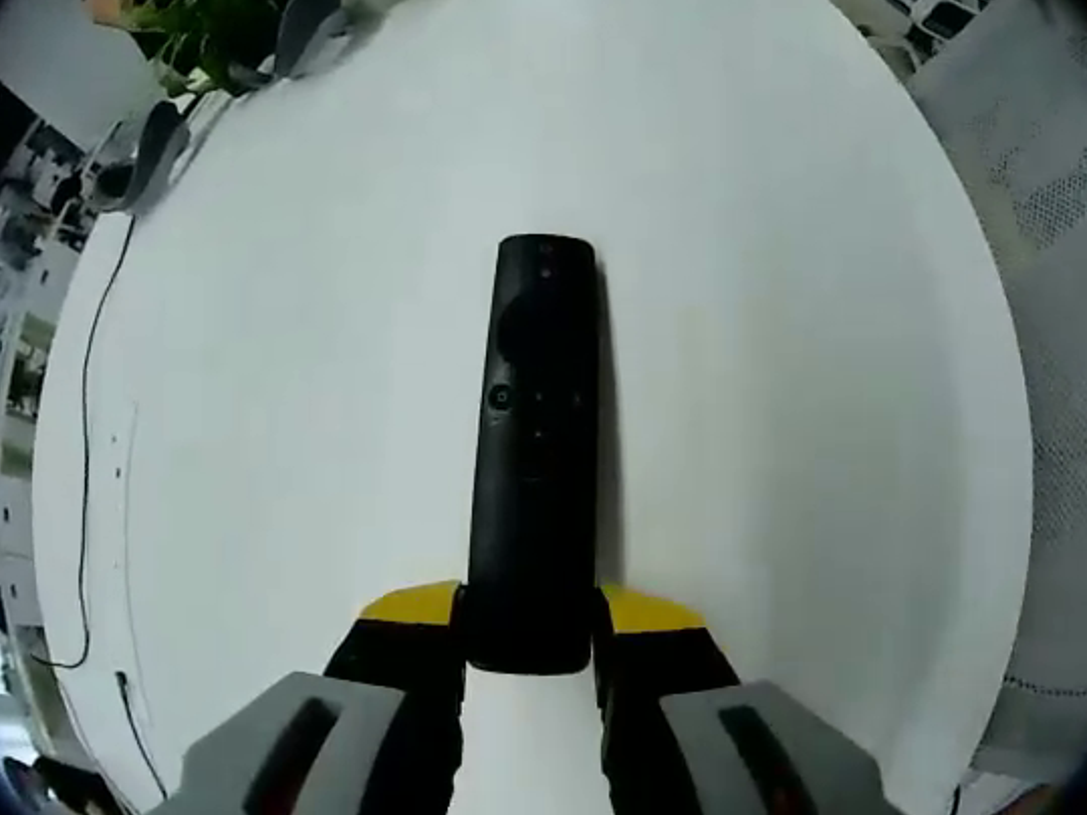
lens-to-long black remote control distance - 10.4 cm
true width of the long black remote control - 3.4 cm
